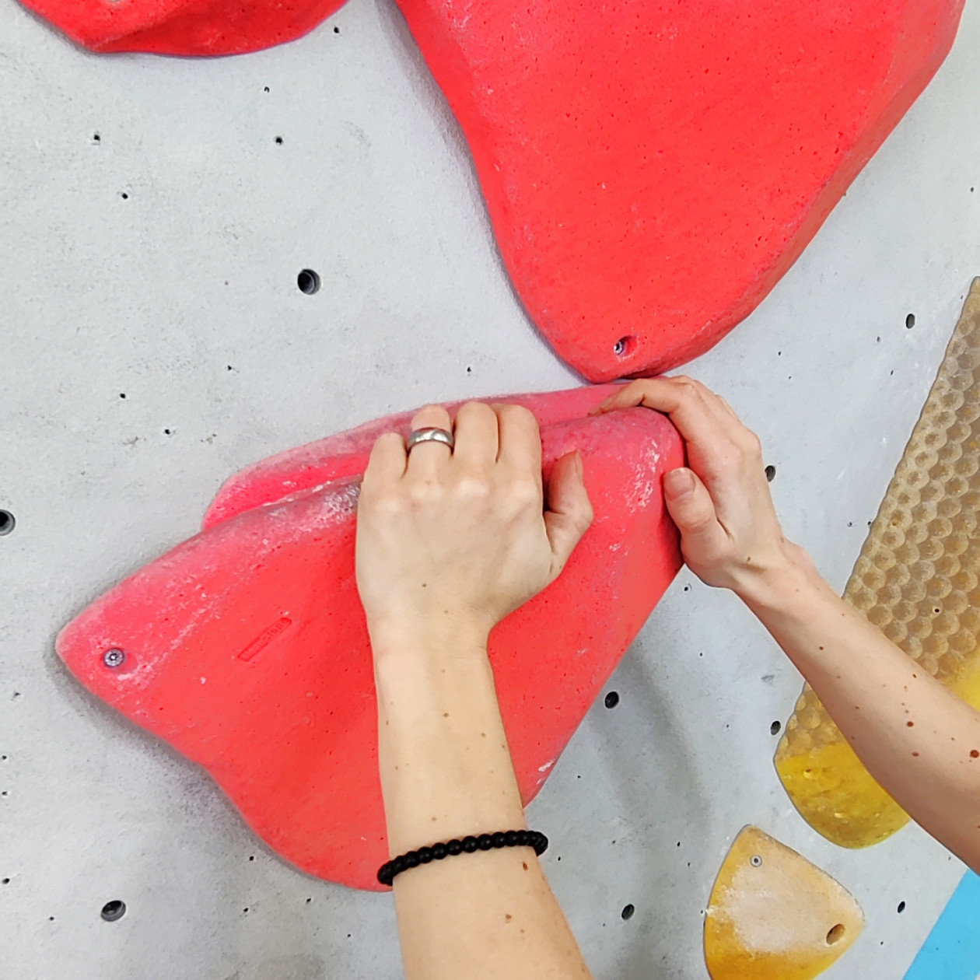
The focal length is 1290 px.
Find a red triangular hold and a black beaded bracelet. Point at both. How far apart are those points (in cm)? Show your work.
Red triangular hold: pixel (307, 649), depth ≈ 67.7 cm
Black beaded bracelet: pixel (462, 848), depth ≈ 56.4 cm
Gap across the image ≈ 11.1 cm
Depth gap = 67.7 - 56.4 = 11.3 cm
Straight-line distance = √(gap across the image² + depth gap²) = √(11.1² + 11.3²) = 15.8 cm
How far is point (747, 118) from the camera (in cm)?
76.3
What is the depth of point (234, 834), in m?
0.726
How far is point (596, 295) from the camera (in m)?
0.767
